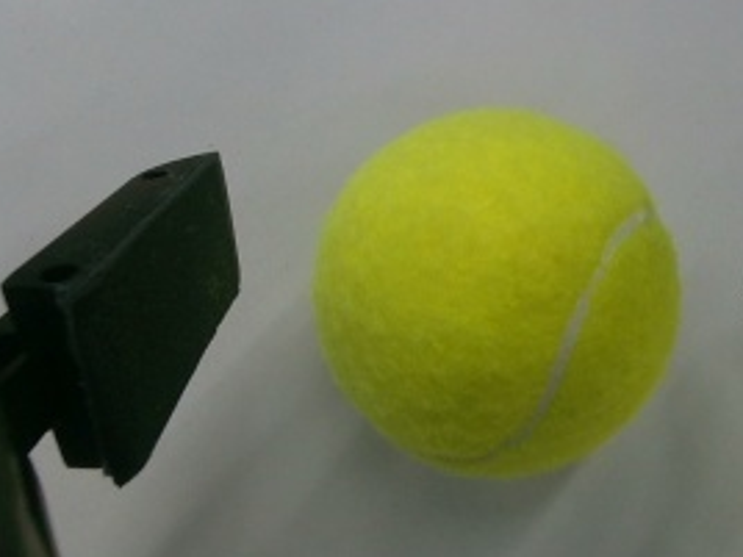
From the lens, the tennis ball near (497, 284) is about 8.2 cm away.
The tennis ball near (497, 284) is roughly 5.8 cm across.
